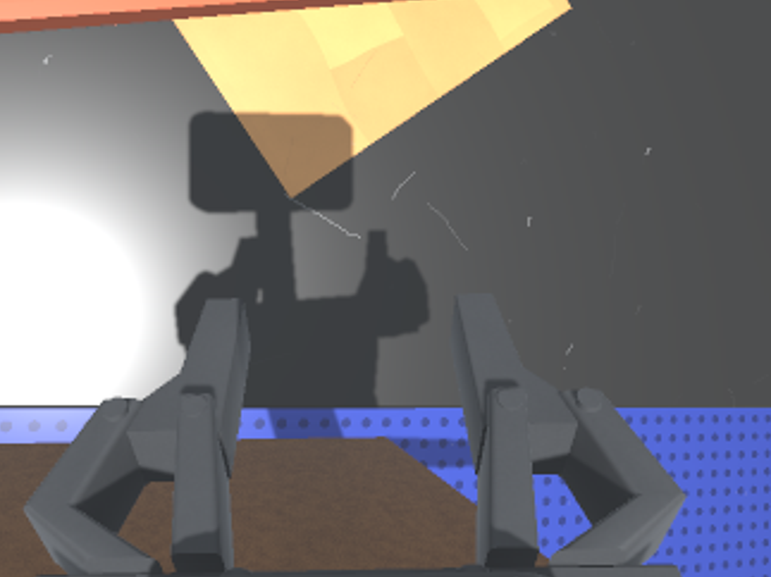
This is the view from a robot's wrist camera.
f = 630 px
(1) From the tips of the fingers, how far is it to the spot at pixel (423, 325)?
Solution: 181 millimetres
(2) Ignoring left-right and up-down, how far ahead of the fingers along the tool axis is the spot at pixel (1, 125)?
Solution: 134 millimetres
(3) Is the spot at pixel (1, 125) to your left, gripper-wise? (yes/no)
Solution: yes
